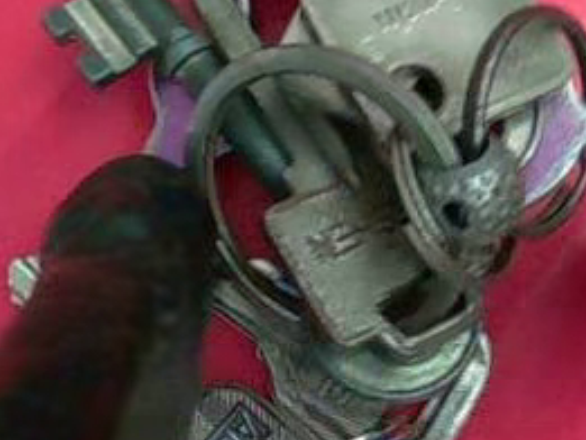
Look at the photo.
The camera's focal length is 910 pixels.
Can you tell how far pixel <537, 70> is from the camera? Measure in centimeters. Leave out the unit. 9.1
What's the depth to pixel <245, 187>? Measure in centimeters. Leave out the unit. 10.5
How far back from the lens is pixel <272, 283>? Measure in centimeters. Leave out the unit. 10.0
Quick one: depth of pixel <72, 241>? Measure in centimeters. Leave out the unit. 8.5
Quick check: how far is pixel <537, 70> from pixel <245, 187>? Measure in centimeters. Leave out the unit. 3.6
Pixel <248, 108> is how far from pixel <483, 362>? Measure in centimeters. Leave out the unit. 3.9
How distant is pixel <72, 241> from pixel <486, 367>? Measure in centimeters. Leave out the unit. 4.7
